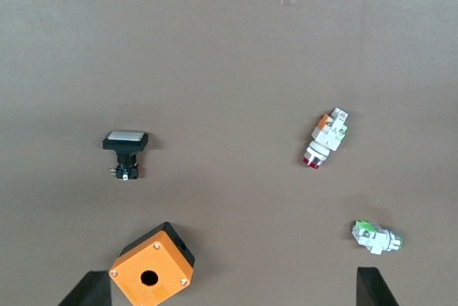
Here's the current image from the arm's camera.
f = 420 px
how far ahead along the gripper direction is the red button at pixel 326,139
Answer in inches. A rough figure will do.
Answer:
Looks like 14 in.
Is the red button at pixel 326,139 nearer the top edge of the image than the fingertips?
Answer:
Yes.
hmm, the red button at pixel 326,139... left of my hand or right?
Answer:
Right, I think.
